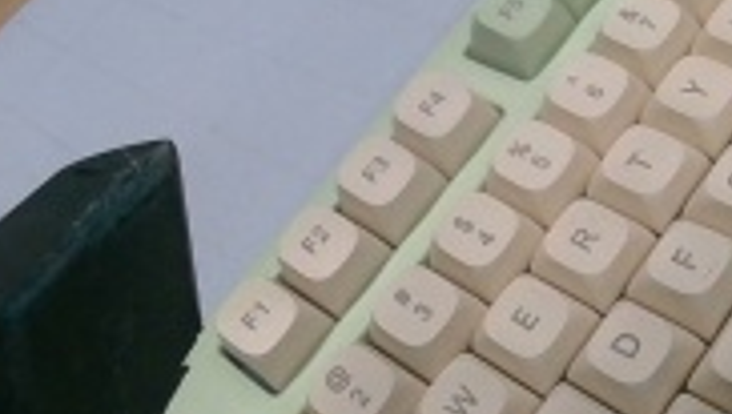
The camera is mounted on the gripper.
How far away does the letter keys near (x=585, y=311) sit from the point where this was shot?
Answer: 15.2 centimeters
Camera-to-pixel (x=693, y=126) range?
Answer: 16.1 centimeters
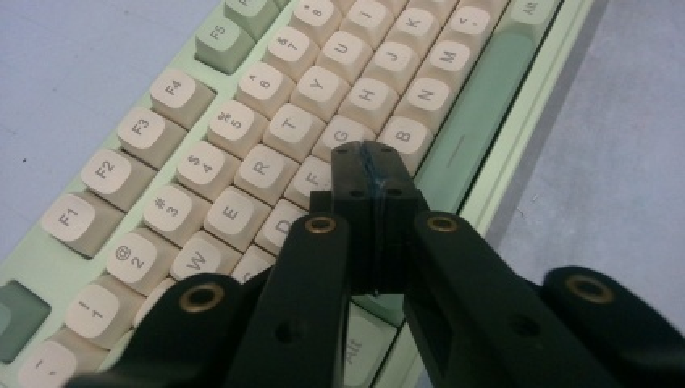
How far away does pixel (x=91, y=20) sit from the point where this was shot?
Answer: 20.5 centimeters
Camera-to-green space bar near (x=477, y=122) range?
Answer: 12.2 centimeters
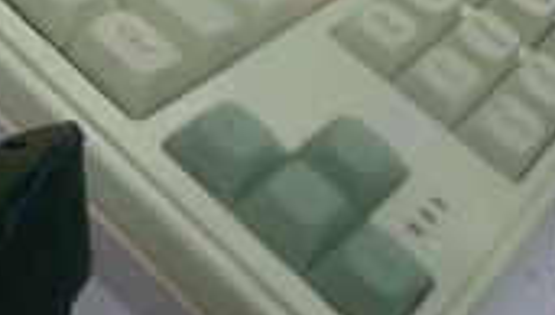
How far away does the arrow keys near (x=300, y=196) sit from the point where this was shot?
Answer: 13.5 centimeters
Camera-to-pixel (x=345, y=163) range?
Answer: 14.4 centimeters
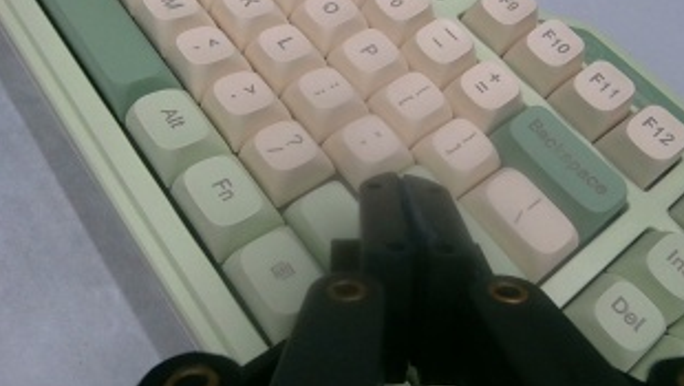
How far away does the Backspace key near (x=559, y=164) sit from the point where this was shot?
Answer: 12.0 centimeters
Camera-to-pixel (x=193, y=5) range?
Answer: 13.6 centimeters
